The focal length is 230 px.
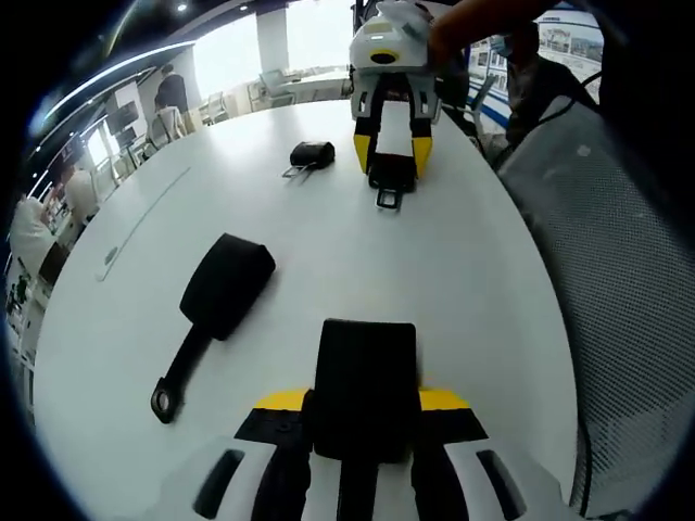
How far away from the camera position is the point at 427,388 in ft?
0.404

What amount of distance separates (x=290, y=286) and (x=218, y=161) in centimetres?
35.8

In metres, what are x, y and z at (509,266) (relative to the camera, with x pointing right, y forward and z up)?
(0.134, 0.174, 0.010)

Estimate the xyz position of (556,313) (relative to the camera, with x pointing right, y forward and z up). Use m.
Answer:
(0.170, 0.144, -0.030)

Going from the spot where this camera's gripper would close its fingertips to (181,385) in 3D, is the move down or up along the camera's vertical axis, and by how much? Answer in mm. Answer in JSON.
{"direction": "down", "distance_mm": 22}

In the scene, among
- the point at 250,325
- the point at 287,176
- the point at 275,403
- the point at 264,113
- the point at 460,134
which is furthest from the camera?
the point at 264,113

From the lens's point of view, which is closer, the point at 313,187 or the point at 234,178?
the point at 313,187

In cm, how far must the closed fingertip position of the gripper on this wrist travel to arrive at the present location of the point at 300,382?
4.2

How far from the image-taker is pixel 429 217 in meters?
0.210

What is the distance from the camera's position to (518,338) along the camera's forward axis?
13.6cm

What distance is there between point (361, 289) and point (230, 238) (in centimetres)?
11.2

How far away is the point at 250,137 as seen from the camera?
40.1 cm

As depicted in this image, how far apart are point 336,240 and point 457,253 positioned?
0.105m

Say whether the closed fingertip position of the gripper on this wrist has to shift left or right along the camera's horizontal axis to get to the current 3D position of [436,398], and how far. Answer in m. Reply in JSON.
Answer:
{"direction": "right", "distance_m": 0.030}

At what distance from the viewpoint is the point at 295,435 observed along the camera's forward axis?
6.3 centimetres

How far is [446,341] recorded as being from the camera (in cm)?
14.0

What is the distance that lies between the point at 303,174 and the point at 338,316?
20.3 centimetres

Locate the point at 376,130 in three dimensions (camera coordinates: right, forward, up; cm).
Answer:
(1.9, 22.9, 17.2)

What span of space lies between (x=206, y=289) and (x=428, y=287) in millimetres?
161

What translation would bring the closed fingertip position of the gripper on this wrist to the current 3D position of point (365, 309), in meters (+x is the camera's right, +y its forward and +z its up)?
(0.000, 0.040, 0.037)

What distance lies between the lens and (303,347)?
5.55 inches

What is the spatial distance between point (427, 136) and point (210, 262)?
0.787 feet

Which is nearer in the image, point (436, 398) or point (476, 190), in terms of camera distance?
point (436, 398)

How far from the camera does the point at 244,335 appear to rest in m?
0.145

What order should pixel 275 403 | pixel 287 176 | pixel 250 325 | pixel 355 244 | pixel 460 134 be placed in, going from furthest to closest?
pixel 460 134 → pixel 287 176 → pixel 355 244 → pixel 250 325 → pixel 275 403

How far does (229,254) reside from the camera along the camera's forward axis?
15.2cm

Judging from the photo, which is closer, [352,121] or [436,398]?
[436,398]
